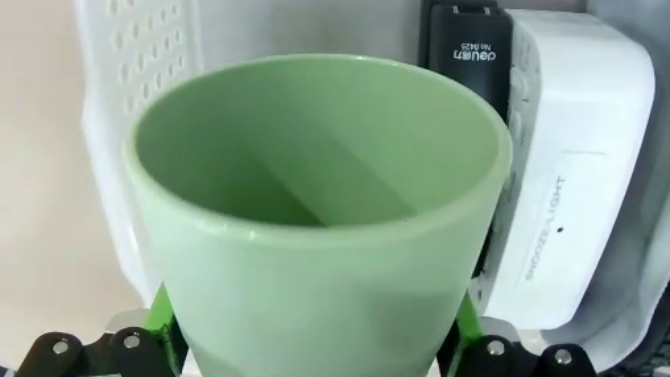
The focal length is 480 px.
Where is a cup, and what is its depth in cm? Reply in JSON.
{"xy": [318, 190], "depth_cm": 12.9}
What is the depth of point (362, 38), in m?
0.201
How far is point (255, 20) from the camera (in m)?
0.209
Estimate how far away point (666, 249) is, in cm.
13.1
